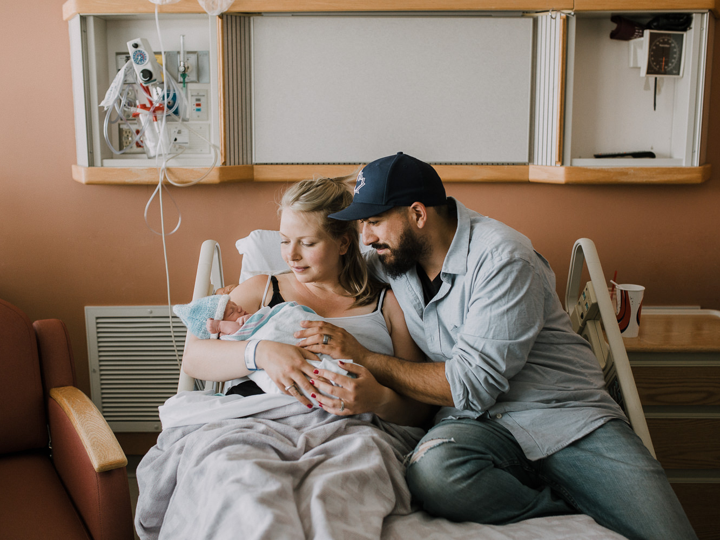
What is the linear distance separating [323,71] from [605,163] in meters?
1.14

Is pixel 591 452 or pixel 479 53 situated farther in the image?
pixel 479 53

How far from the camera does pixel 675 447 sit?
78.2 inches

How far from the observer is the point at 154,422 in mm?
2542

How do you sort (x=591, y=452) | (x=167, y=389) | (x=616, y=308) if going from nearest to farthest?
(x=591, y=452) → (x=616, y=308) → (x=167, y=389)

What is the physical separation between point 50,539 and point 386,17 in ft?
6.54

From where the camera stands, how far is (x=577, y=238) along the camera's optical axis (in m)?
2.44

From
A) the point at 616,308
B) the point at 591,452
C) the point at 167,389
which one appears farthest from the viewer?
the point at 167,389

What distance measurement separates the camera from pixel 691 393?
195 centimetres

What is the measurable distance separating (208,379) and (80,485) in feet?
1.30

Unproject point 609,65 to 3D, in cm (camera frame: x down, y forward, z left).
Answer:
(-80, 233, -97)

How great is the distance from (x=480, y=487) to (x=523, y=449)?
0.68ft

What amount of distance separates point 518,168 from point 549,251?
0.37m

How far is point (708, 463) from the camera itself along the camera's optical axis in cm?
198

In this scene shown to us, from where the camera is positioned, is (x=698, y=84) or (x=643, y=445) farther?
(x=698, y=84)

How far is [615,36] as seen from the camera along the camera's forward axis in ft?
7.50

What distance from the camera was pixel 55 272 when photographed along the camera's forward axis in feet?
8.16

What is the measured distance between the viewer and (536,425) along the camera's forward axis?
1.48 metres

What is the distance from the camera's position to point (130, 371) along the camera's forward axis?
2509 millimetres

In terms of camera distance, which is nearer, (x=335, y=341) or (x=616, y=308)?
(x=335, y=341)

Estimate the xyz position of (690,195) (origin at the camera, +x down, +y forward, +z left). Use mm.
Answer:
(-296, 2389, -1319)

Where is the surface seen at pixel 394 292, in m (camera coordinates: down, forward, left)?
(0.06, 1.72, -0.10)

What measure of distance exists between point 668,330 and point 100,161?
223 cm
